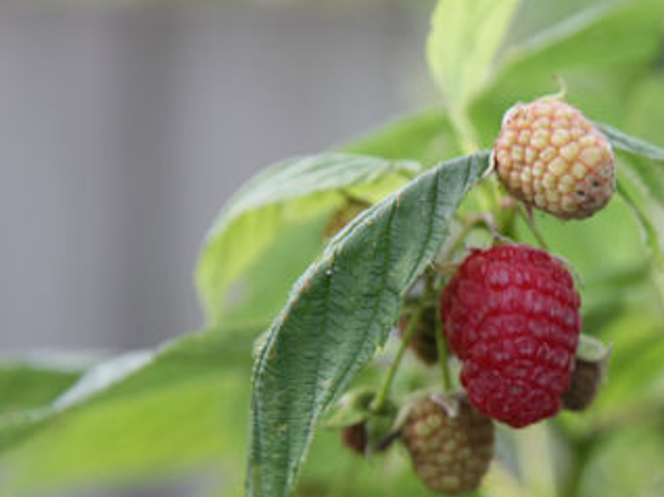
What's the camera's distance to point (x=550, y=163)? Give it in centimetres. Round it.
23
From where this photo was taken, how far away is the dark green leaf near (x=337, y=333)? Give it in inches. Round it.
9
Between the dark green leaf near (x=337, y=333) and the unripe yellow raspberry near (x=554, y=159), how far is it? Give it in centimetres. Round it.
3
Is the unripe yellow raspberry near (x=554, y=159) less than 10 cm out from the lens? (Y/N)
N.
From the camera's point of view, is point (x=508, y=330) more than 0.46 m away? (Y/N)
N.
